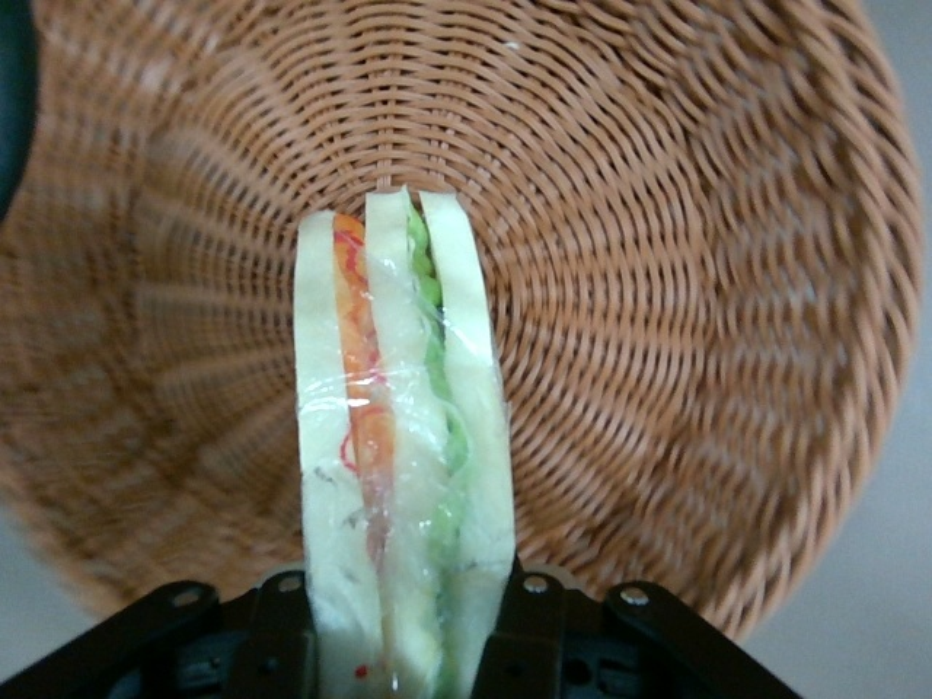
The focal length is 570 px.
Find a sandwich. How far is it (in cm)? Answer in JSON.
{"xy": [402, 418], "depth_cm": 12.5}
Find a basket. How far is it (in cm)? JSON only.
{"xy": [680, 175], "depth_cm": 18.9}
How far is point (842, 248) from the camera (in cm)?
15.5
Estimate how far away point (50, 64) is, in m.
0.17
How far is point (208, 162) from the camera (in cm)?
20.4
